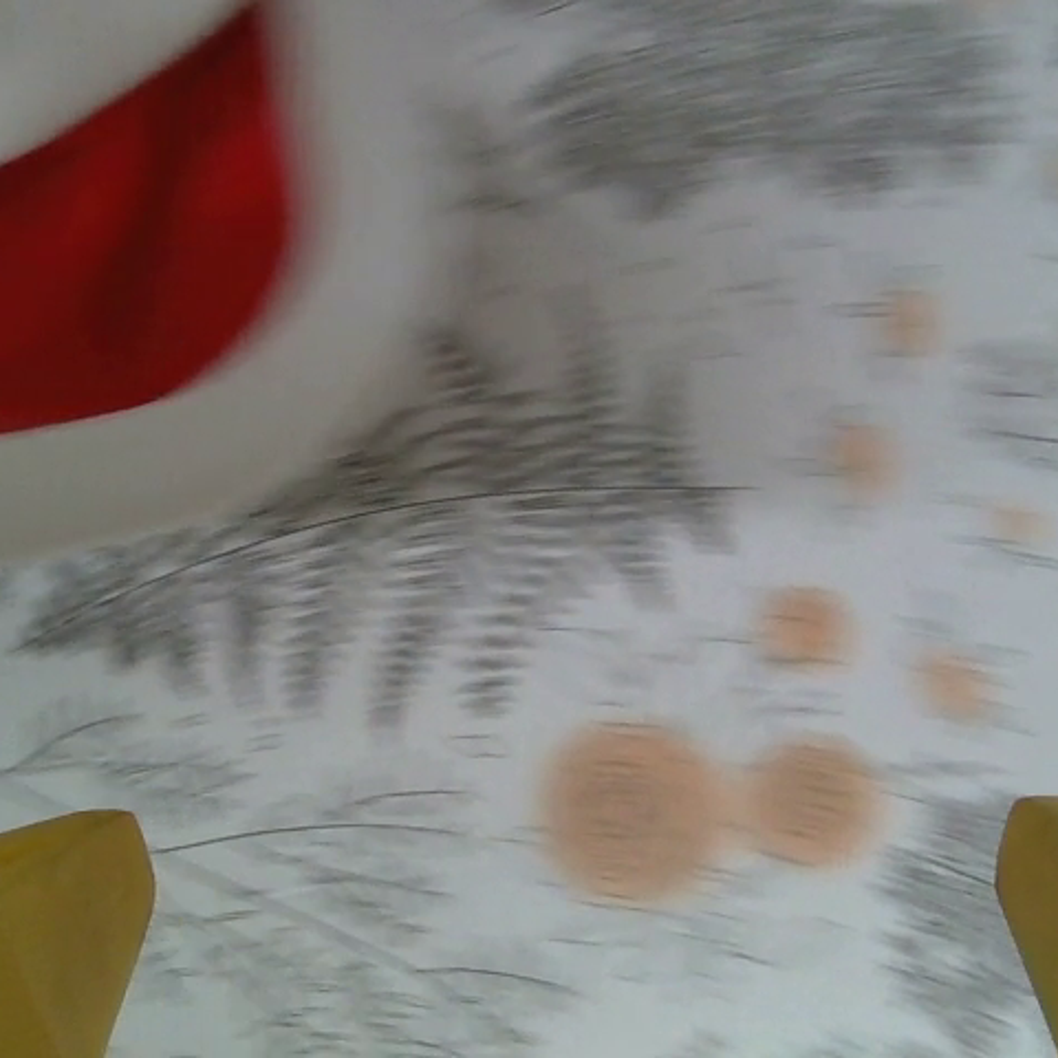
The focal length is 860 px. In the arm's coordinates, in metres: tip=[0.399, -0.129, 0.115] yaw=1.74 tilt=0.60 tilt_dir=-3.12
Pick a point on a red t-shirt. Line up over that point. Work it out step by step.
Red t-shirt: pixel (67, 265)
Going straight down, the gripper lands at: (528, 748)
Gap right in the picture: about -0.105 m
Gap up in the picture: about 0.110 m
Picture right, in the arm's axes = (cos(yaw), sin(yaw)) = (cos(1.74), sin(1.74)) = (-0.168, 0.986)
Picture up, in the arm's axes = (-sin(yaw), cos(yaw)) = (-0.986, -0.168)
Move = gap right * picture right + gap up * picture up = -0.105 * (-0.168, 0.986) + 0.110 * (-0.986, -0.168) = (-0.091, -0.122) m
Target = tip + move = (0.399, -0.129) + (-0.091, -0.122) = (0.308, -0.251) m
Distance to move = sqrt((-0.091)^2 + (-0.122)^2) = 0.152 m
Lined up before the move (within 0.02 m)? 0.152 >= 0.02, so no
